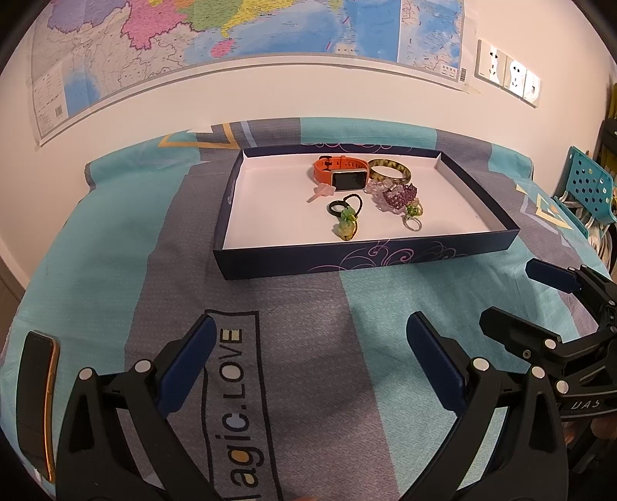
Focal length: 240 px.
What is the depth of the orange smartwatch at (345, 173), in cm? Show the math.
Physical size ≈ 6.1 cm
Edges: (313, 173), (368, 173)
Size in pixels = 368 - 313 = 55 px
Depth = focal length · physical size / size in pixels = 240 · 6.1 / 55 = 26.6 cm
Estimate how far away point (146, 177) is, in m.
0.31
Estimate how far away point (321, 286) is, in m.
0.17
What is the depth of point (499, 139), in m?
0.38
